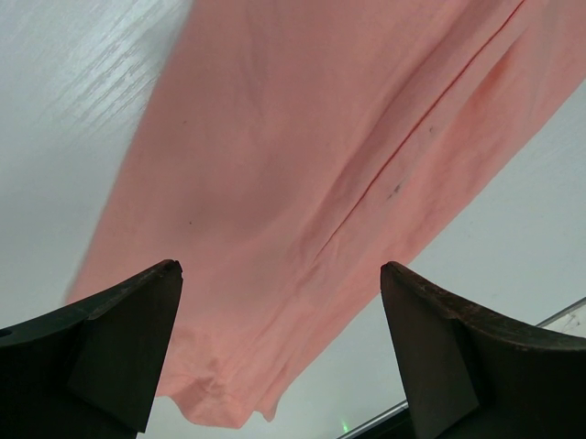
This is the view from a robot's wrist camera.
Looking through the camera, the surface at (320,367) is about 31.0 cm away.
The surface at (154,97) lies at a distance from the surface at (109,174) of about 4.9 cm.
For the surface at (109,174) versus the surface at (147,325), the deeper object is the surface at (109,174).
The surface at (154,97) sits 17.4 cm from the camera.
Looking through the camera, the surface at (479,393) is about 7.0 cm away.
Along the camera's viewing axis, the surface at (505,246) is 26.8 cm out.
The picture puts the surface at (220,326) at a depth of 26.2 cm.
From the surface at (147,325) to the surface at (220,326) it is 15.5 cm.
